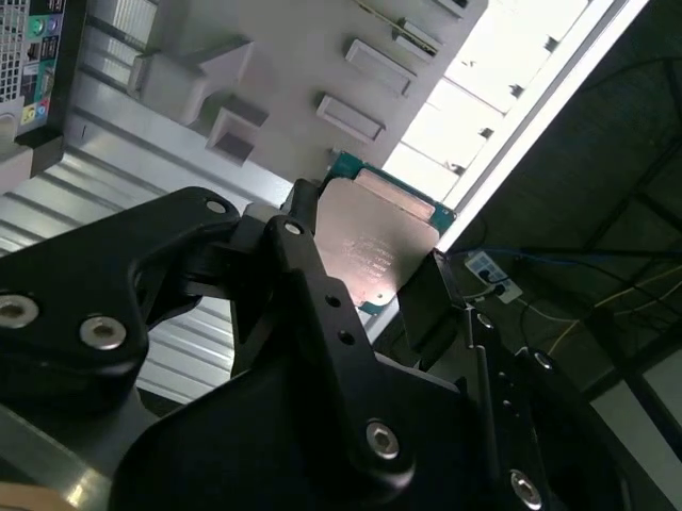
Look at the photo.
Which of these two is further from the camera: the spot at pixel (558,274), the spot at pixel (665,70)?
The spot at pixel (558,274).

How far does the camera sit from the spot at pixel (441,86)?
34.8 centimetres.

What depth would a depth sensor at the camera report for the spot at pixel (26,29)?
28.8 centimetres.

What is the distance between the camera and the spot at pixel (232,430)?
6.1 centimetres.

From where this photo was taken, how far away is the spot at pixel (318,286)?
8.7 centimetres.

